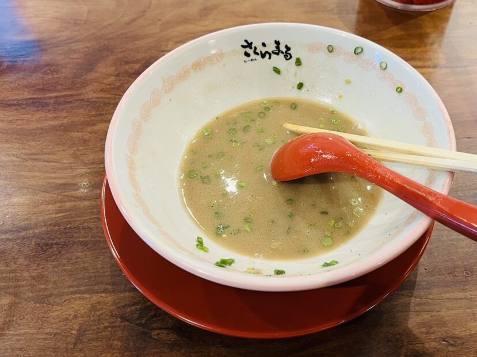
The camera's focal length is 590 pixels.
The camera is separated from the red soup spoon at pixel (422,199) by 12.6 inches.
